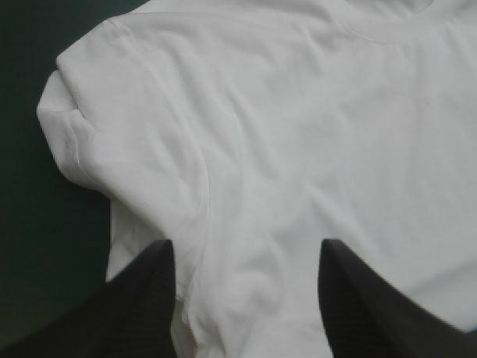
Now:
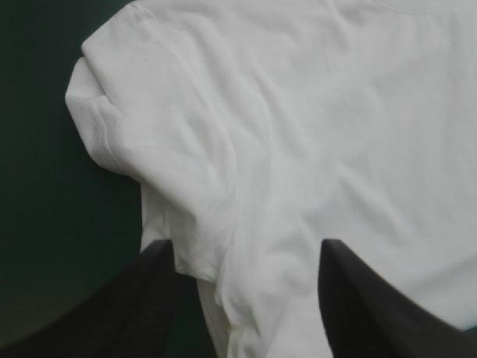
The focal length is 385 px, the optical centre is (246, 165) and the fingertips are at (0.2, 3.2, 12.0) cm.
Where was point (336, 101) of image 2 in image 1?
[308, 122]
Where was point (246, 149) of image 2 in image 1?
[218, 168]
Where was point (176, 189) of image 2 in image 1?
[147, 206]
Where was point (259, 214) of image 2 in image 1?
[229, 232]
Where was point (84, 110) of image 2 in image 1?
[56, 123]
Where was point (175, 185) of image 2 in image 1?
[145, 202]
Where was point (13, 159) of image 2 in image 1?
out of view
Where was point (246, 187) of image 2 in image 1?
[217, 205]
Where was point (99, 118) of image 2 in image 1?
[71, 132]
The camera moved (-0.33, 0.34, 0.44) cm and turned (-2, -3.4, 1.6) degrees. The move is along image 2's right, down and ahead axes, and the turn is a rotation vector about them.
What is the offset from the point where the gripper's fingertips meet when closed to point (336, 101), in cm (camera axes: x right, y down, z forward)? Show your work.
Same point in image 1: (308, 122)
Lens distortion: small
Corrected for the turn = (308, 122) rotated by (2, 3.4, -1.6) degrees = (331, 106)
Shift in x = 331 - 336 = -5 px, too small to triangulate
Depth ≈ 29.4 cm
Right of the camera = (x - centre x) * depth / focal length = (336 - 246) * 29.4 / 385 = 6.9 cm
Down from the camera = (y - centre y) * depth / focal length = (101 - 165) * 29.4 / 385 = -4.9 cm
Offset = (right, down, depth) - fingertips = (6.9, -4.9, 29.4) - (0.2, 3.2, 12.0) = (6.7, -8.1, 17.4) cm
Would the fingertips close on that exact spot? no
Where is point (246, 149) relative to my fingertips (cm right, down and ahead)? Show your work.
Same point in image 1: (218, 168)
Lens distortion: small
Corrected for the turn = (218, 168) rotated by (2, 3.4, -1.6) degrees = (241, 155)
Shift in y = 155 - 149 = 6 px, too small to triangulate
Depth ≈ 26.7 cm
Right of the camera = (x - centre x) * depth / focal length = (246 - 246) * 26.7 / 385 = 0.0 cm
Down from the camera = (y - centre y) * depth / focal length = (149 - 165) * 26.7 / 385 = -1.1 cm
Offset = (right, down, depth) - fingertips = (0.0, -1.1, 26.7) - (0.2, 3.2, 12.0) = (-0.2, -4.3, 14.7) cm
Would the fingertips close on that exact spot? no
